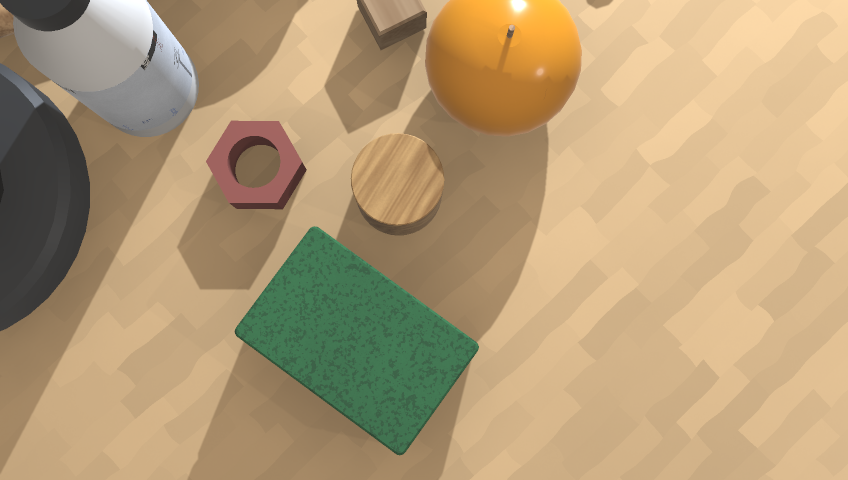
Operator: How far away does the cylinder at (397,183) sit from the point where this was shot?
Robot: 43.5cm.
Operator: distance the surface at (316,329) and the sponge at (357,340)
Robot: 1.9cm.
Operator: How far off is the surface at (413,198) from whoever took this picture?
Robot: 43.5cm.
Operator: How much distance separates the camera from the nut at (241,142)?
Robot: 46.1cm.
